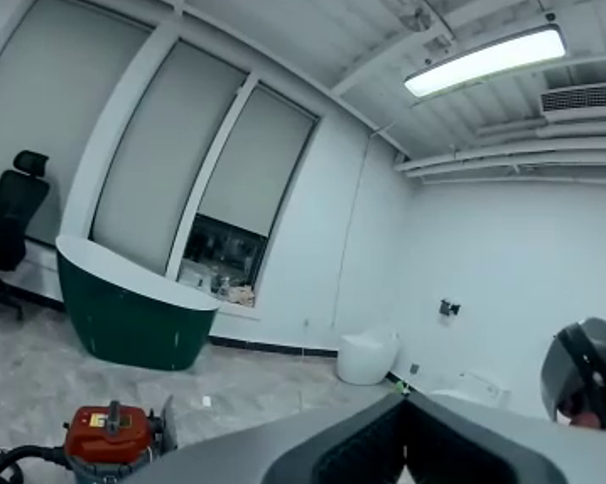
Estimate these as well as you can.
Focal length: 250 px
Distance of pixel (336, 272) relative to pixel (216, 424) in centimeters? 193 cm
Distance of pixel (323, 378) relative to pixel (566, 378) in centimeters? 256 cm
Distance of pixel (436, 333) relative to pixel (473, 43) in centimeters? 253 cm
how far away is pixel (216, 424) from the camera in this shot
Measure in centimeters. 136 cm
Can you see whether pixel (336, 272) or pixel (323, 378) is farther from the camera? pixel (336, 272)
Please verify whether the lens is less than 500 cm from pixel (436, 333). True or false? true
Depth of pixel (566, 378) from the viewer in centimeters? 7 cm
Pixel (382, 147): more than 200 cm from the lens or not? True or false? true
